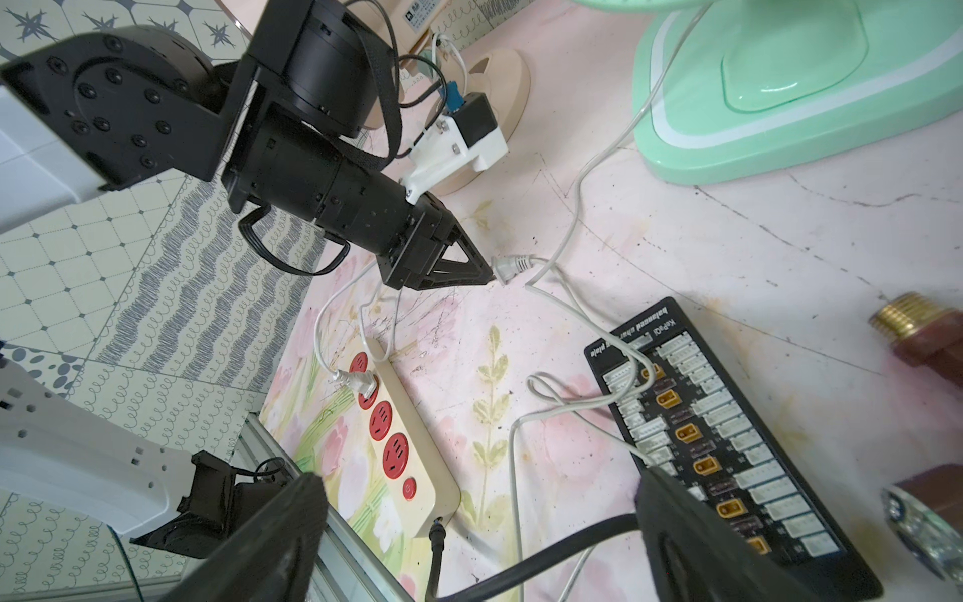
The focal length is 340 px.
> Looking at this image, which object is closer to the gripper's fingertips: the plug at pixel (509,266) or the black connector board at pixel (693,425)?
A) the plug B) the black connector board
B
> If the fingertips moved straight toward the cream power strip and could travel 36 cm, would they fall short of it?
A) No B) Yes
A
